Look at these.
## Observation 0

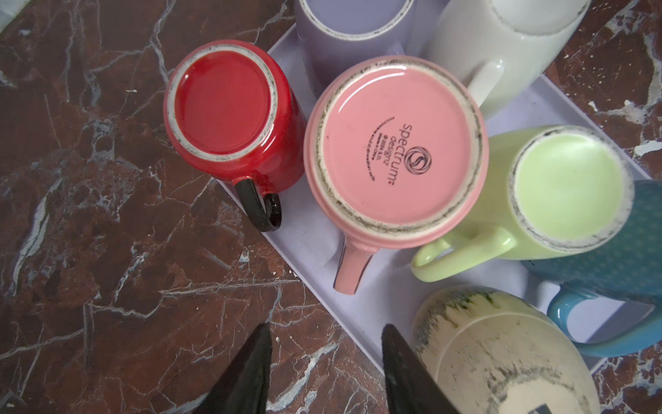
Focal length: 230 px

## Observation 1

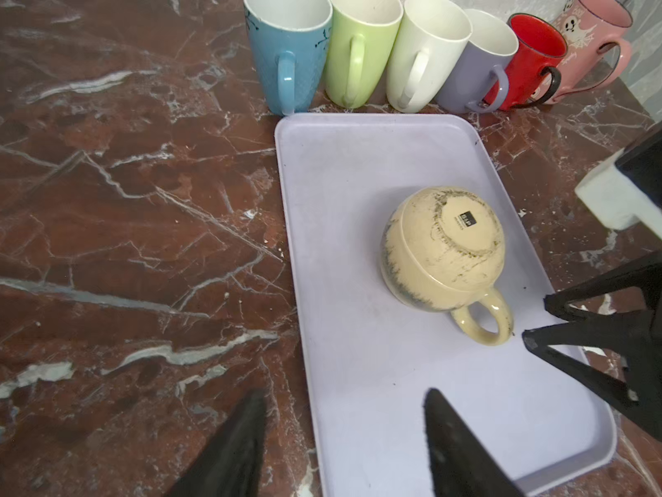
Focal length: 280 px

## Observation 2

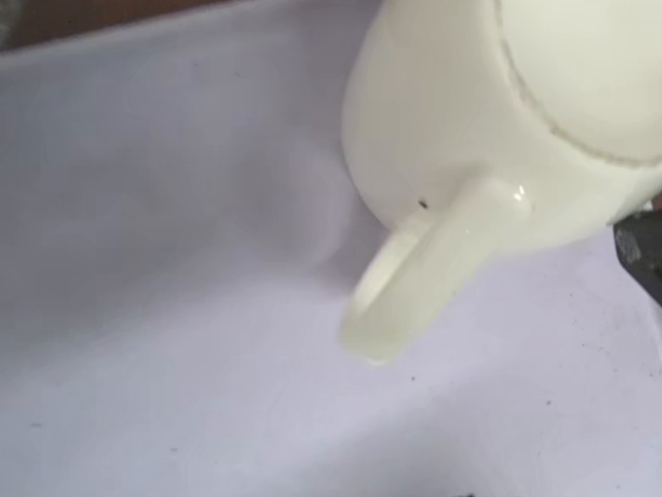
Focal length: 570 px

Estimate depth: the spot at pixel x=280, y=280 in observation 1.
around 26.3 cm
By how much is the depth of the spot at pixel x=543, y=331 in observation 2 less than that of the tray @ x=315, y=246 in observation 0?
3.0 cm
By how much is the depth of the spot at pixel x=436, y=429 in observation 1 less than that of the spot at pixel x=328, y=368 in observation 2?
10.9 cm
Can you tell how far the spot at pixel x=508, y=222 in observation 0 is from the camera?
around 11.8 cm
